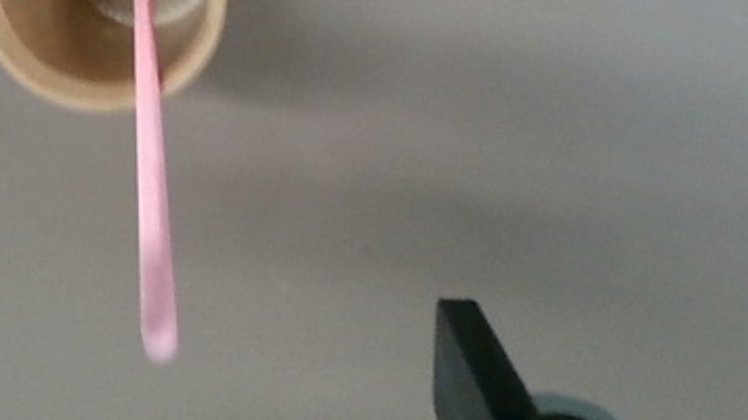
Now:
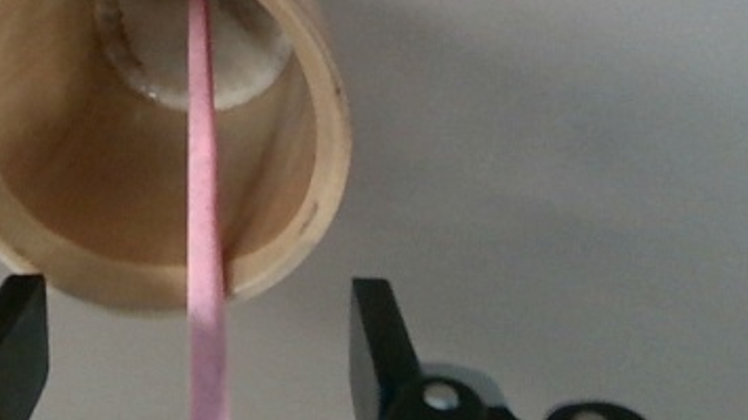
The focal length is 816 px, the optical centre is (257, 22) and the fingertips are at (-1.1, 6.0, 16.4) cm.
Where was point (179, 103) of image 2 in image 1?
[137, 23]
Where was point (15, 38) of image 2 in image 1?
out of view
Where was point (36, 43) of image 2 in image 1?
out of view
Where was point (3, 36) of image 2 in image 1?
out of view
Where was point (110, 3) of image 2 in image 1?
out of view
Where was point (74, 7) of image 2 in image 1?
out of view
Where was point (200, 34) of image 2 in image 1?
out of view
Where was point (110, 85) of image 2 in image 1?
[86, 12]
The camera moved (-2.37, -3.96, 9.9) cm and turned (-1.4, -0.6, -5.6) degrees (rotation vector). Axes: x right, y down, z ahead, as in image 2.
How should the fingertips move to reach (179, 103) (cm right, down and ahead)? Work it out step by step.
Same point in image 1: (137, 23)
Lens distortion: small
With the camera's turn undone = (137, 23) rotated by (1.4, 0.6, 5.6) degrees = (147, -8)
Parallax in y = -8 − 103 = -111 px
Pixels from centre = -8 − 22 = -30 px
Depth = (focal length × move down − pixels from centre × move ahead) ÷ parallax = (816 × (-3.96) − (-30) × 9.9) ÷ (-111) = (-3231.36 − (-297)) ÷ (-111) = -2934.36 ÷ (-111) = 26.4 cm
Right of the camera = (x − centre x) × depth ÷ focal length = (179 − 257) × 26.4 ÷ 816 = -2.5 cm
Down from the camera = (y − centre y) × depth ÷ focal length = (103 − 22) × 26.4 ÷ 816 = 2.6 cm
From the fingertips = (right, down, depth) − fingertips = (-2.5, 2.6, 26.4) − (-1.1, 6.0, 16.4) = (-1.4, -3.4, 10.0) cm
Is that point where the fingertips would close? no
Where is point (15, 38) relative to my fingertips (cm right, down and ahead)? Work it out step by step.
Same point in image 1: out of view, so can't triangulate
Depth by eye ≈ 17.0 cm
Right of the camera = (x − centre x) × depth ÷ focal length = (15 − 257) × 17.0 ÷ 816 = -5.0 cm
Down from the camera = (y − centre y) × depth ÷ focal length = (38 − 22) × 17.0 ÷ 816 = 0.3 cm
From the fingertips = (right, down, depth) − fingertips = (-5.0, 0.3, 17.0) − (-1.1, 6.0, 16.4) = (-3.9, -5.7, 0.6) cm
Is that point where the fingertips would close? no
